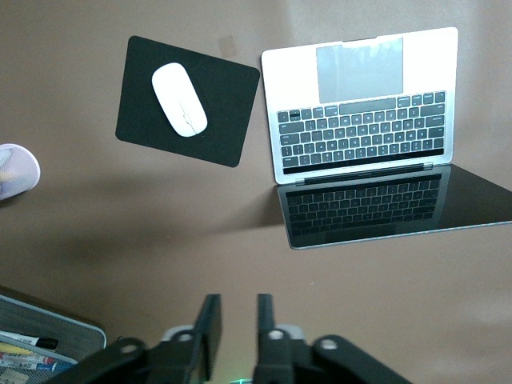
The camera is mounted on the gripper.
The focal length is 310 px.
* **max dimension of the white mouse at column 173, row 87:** 4.3 inches
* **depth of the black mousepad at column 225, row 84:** 19.2 inches
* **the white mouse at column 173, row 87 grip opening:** 2.2 inches
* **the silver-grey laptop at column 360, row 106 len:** 11.8 inches
